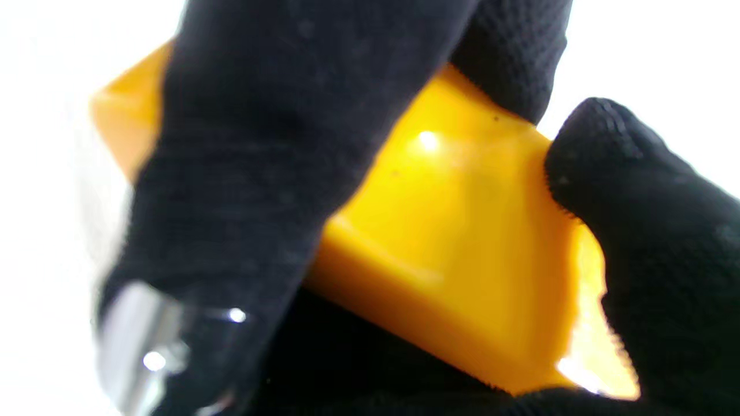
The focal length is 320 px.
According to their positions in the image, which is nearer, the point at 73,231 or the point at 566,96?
the point at 73,231

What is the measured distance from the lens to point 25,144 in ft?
0.46

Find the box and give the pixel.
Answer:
[462,248]

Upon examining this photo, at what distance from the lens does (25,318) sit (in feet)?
0.50

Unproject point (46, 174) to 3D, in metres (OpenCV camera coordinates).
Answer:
(-0.157, -0.017, 0.151)

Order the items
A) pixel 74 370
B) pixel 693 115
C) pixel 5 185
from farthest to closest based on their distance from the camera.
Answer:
pixel 693 115 > pixel 74 370 > pixel 5 185

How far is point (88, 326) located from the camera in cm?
18.9

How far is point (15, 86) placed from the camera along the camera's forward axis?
5.21 inches

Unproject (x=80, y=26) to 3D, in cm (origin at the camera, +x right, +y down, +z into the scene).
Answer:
(-14.3, -9.1, 15.4)

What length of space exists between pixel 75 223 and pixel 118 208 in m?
0.03

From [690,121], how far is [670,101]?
0.04 m

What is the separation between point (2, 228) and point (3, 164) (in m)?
0.03

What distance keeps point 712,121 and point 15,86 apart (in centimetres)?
76.9

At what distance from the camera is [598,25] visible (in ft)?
1.69

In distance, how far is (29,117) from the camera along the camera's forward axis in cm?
14.0

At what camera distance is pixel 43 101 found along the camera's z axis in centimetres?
14.4

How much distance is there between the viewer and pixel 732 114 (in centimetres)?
47.3

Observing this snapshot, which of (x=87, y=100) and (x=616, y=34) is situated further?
(x=616, y=34)
